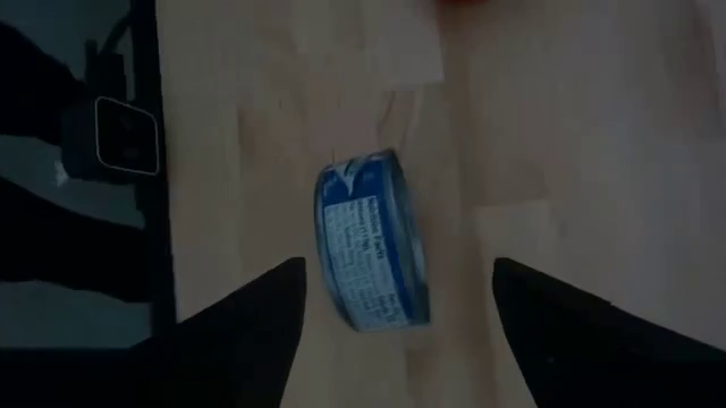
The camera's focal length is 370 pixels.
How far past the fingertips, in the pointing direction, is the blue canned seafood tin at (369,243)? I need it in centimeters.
1.9
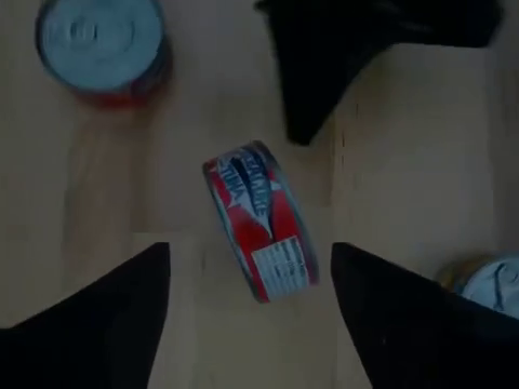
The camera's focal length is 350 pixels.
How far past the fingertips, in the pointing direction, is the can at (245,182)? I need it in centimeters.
5.5
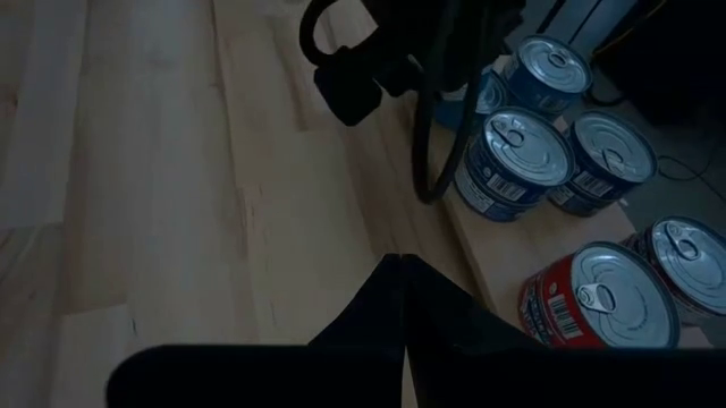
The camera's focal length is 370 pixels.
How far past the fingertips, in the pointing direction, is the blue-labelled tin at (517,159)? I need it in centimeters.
20.5
